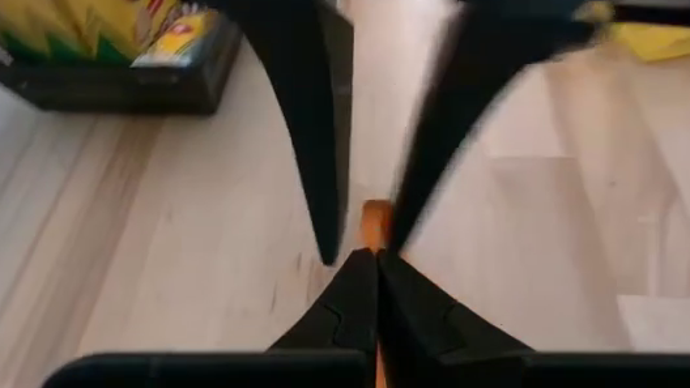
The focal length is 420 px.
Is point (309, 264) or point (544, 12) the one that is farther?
point (309, 264)

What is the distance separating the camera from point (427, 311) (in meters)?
0.072

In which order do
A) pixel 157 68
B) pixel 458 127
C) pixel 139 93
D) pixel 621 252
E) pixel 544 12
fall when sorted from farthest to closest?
1. pixel 139 93
2. pixel 157 68
3. pixel 621 252
4. pixel 458 127
5. pixel 544 12

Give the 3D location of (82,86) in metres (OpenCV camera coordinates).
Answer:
(-0.160, -0.065, 0.254)

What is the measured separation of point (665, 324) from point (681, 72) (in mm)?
169

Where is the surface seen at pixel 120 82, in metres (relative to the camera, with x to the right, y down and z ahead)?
(-0.133, -0.066, 0.247)

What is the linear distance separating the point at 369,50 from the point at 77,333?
0.243m

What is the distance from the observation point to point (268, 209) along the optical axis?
0.763ft

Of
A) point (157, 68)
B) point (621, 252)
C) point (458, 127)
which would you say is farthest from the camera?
point (157, 68)

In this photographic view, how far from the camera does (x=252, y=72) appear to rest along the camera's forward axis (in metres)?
0.294

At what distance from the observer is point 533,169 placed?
0.768 ft

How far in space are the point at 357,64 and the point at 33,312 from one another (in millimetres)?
238

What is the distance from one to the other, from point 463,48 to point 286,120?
0.045 meters

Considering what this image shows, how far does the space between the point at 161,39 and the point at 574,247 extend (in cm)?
25.4

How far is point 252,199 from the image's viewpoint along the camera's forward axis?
237 mm

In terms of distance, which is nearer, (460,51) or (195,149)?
(460,51)

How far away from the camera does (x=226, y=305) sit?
0.205 metres

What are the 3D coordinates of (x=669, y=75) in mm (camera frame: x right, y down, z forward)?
(201, -74, 264)

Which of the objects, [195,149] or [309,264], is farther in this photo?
[195,149]

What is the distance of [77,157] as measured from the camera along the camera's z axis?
0.265m

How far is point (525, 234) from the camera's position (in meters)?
0.214

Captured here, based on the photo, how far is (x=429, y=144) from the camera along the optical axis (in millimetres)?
104

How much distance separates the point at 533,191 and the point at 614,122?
72 mm
